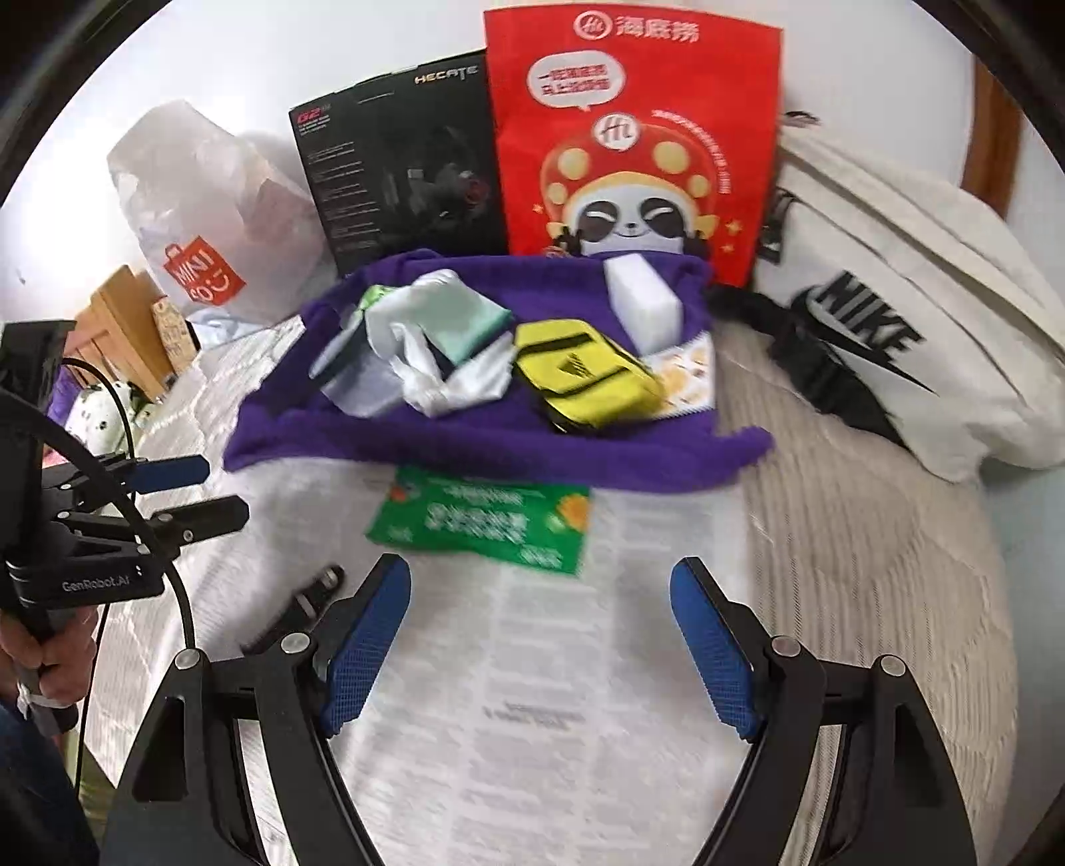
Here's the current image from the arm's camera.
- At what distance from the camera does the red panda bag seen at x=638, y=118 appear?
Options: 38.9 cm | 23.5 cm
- 23.5 cm
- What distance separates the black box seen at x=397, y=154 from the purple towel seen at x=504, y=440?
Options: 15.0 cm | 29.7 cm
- 29.7 cm
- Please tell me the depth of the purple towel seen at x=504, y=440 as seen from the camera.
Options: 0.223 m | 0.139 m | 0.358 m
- 0.223 m
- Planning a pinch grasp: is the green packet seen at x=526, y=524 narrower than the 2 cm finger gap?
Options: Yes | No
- No
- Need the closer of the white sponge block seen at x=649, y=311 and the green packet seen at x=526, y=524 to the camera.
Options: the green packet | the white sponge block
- the green packet
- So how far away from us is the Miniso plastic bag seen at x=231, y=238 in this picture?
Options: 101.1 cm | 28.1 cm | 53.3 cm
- 28.1 cm
